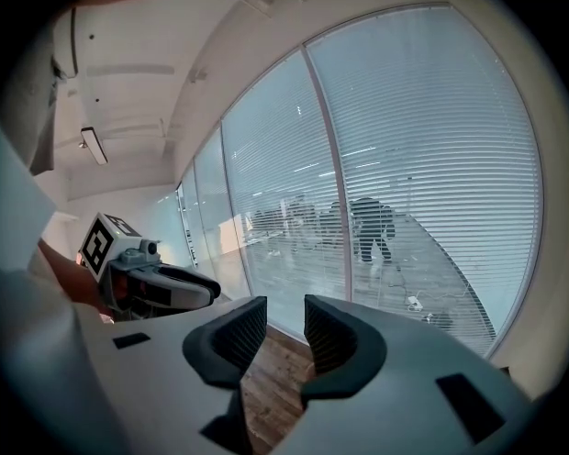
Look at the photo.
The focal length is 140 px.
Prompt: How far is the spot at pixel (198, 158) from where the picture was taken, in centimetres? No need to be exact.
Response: 181 centimetres

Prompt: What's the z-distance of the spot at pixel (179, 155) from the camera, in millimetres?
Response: 2578 millimetres

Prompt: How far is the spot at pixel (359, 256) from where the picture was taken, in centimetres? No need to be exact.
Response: 68 centimetres

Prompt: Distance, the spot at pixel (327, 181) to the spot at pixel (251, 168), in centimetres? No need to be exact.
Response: 66 centimetres

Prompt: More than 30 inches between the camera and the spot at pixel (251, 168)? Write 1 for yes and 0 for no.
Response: 1

